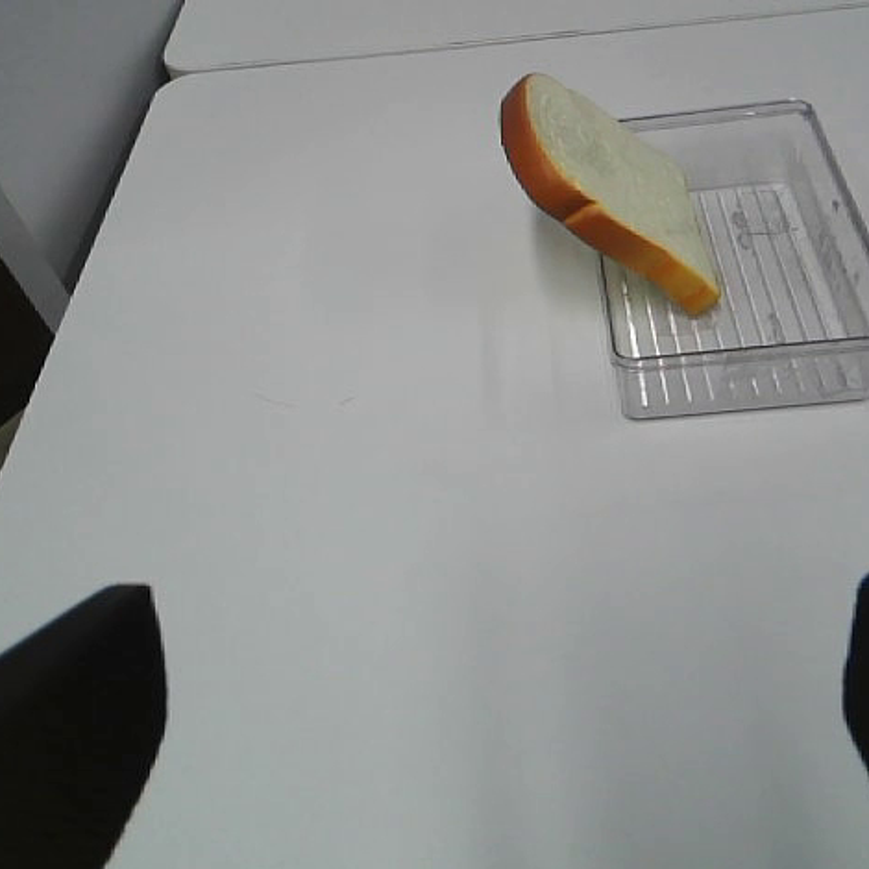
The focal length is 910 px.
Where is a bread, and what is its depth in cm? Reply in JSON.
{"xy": [587, 171], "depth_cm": 44.1}
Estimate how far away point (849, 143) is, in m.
0.571
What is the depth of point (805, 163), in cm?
51.7
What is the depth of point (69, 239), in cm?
59.7
